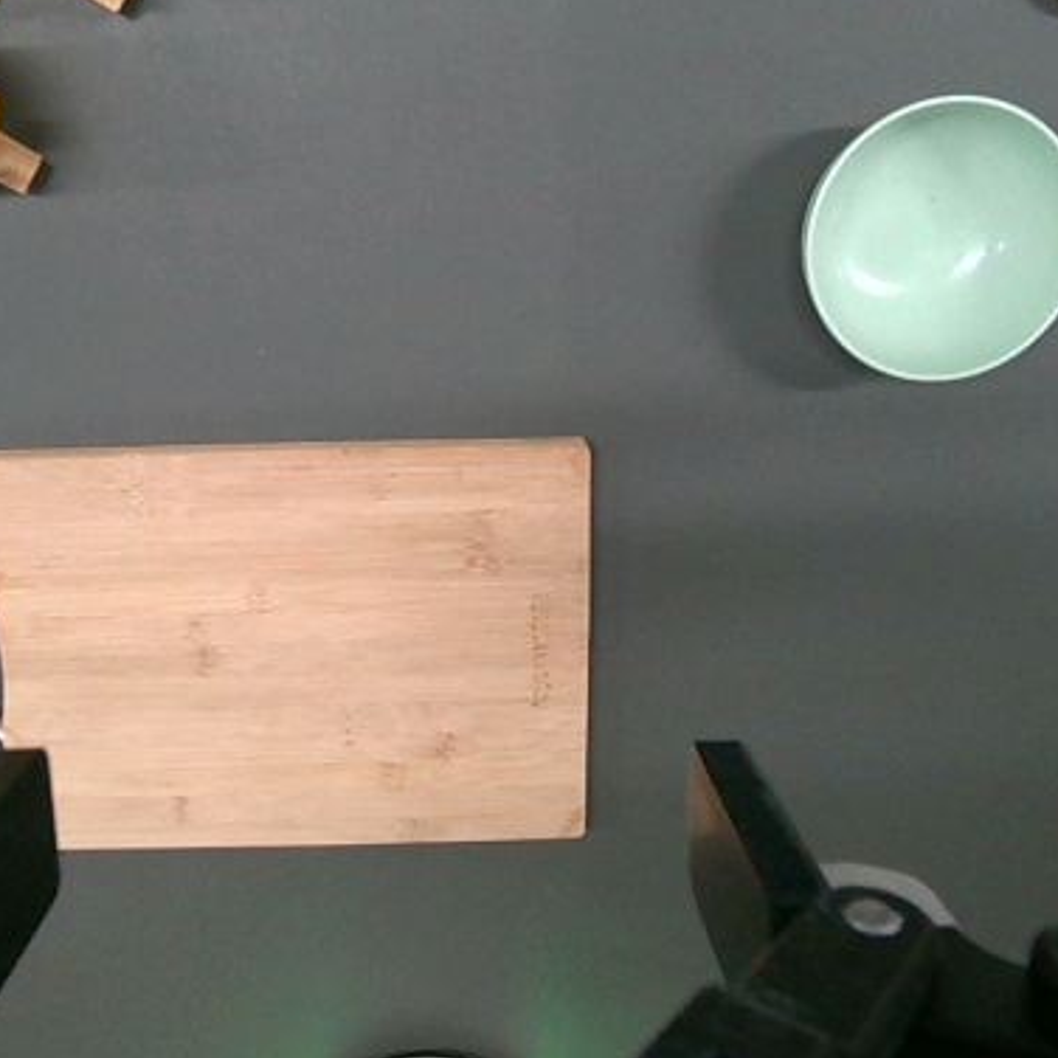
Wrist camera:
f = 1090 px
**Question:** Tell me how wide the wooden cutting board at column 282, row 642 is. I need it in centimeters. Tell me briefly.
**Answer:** 32.4 cm

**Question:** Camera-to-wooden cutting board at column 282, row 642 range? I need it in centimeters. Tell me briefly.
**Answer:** 60.0 cm.

